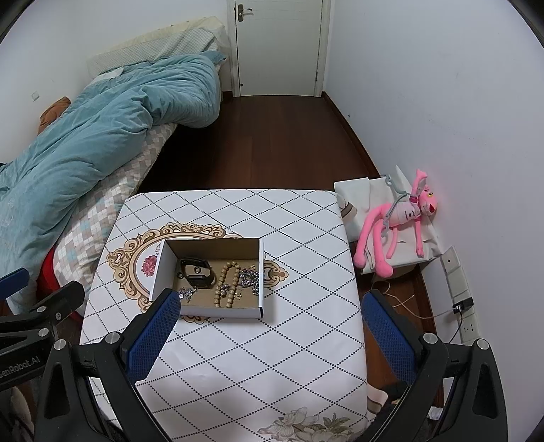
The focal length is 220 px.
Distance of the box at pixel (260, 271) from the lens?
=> Approx. 32.3 cm
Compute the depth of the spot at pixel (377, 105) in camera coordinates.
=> Approx. 102.0 cm
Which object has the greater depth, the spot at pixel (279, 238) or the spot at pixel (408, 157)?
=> The spot at pixel (408, 157)
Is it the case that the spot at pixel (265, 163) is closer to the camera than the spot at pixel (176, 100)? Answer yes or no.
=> No
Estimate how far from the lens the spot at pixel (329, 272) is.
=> Approx. 39.9 cm
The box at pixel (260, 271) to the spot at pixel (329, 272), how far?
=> Approx. 14.9 cm
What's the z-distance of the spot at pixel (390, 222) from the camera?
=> Approx. 74.5 cm
